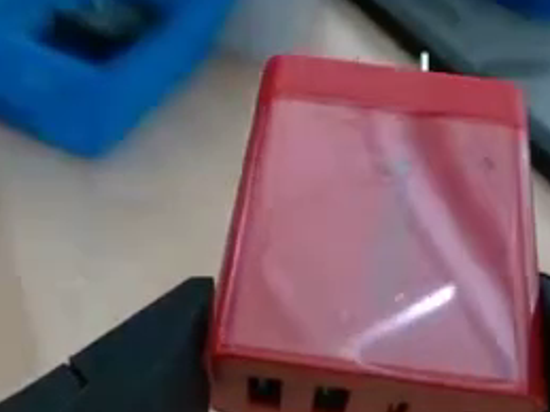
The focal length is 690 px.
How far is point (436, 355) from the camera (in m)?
0.09
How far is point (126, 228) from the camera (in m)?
0.30
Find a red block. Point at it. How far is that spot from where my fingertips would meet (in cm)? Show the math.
Where the fingertips would meet: pixel (363, 302), depth ≈ 10.9 cm
Red block: pixel (374, 340), depth ≈ 8.9 cm
Forward = object depth - fingertip depth = 8.9 - 10.9 = -2.0 cm
Right of the fingertips ≈ 0.0 cm
Down from the fingertips ≈ 0.2 cm
Straight-line distance = √(forward² + right² + down²) = √((-2.0)² + 0.0² + 0.2²) = 2.0 cm
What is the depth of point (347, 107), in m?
0.11
